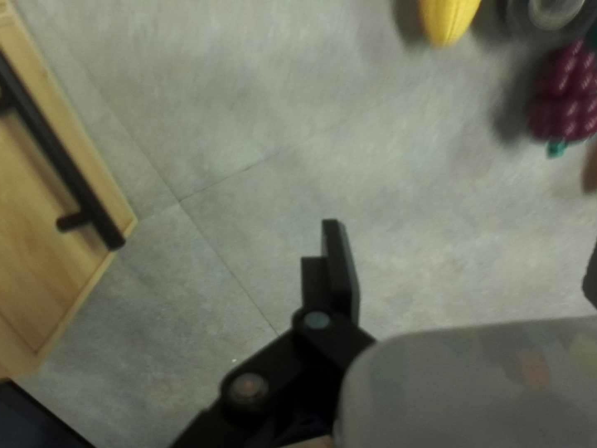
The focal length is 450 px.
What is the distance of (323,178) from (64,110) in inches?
7.65

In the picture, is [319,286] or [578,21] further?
[578,21]

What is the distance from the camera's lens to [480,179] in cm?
34.9

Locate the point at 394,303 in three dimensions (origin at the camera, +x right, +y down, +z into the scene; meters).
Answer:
(0.092, 0.075, 0.422)

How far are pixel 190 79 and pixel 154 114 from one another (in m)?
0.041

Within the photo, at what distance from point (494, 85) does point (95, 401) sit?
523 mm

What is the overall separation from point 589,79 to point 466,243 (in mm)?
158

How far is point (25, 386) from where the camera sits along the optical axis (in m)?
0.512

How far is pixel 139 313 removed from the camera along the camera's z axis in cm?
44.5

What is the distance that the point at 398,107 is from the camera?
0.324 m

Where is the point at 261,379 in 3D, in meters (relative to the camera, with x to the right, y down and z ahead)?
(-0.008, 0.034, 0.097)

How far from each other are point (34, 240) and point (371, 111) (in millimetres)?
236

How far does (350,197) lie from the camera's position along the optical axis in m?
0.365

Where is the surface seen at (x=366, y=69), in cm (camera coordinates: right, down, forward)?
(4.7, -10.8, 31.1)

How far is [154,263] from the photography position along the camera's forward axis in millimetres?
411

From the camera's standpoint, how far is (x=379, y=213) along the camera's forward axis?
0.371m

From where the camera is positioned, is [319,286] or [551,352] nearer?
[551,352]

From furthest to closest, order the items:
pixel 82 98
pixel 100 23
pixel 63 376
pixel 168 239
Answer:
pixel 63 376 > pixel 168 239 > pixel 82 98 > pixel 100 23

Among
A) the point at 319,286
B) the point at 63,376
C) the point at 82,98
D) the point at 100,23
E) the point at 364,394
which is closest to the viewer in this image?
the point at 364,394

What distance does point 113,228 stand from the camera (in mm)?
291

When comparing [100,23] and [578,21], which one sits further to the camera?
[100,23]

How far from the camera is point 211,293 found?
42.7 cm
